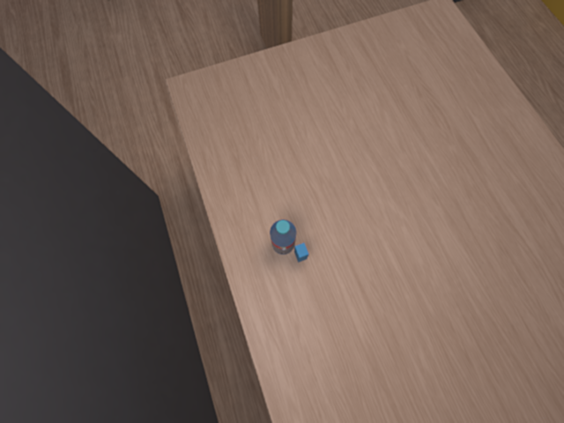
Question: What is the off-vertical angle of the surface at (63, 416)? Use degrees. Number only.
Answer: 0

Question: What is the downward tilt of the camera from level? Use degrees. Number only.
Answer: 72

